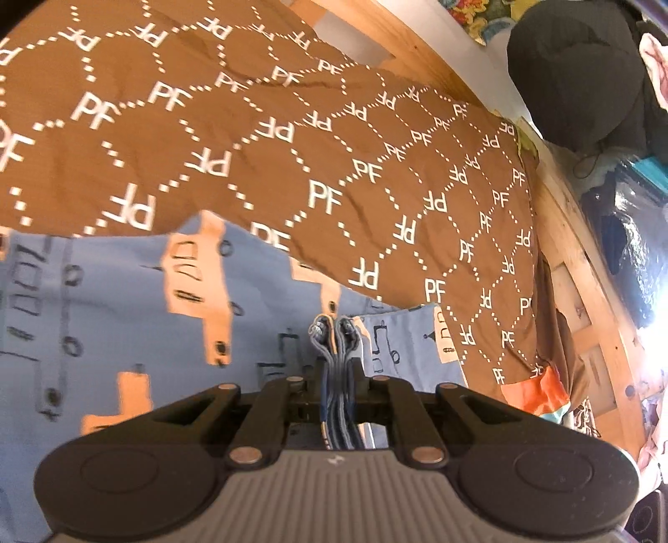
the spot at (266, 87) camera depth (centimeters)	26.3
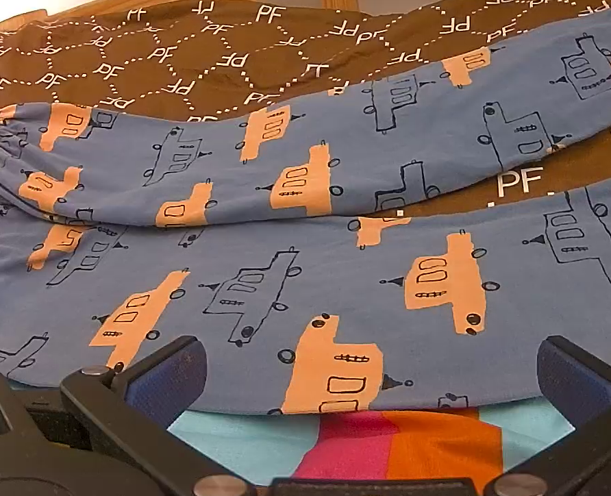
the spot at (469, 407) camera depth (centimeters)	19.2
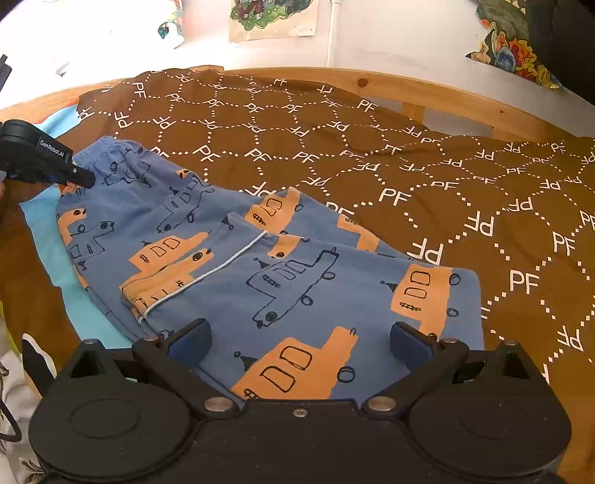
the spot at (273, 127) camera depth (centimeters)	42.4
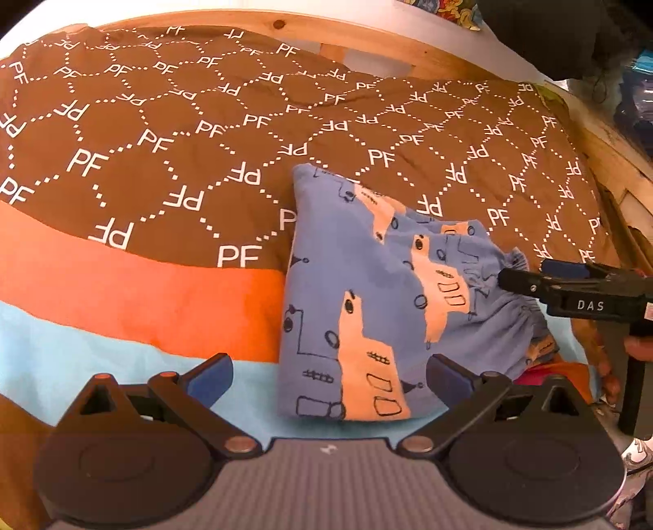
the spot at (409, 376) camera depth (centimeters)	17.0
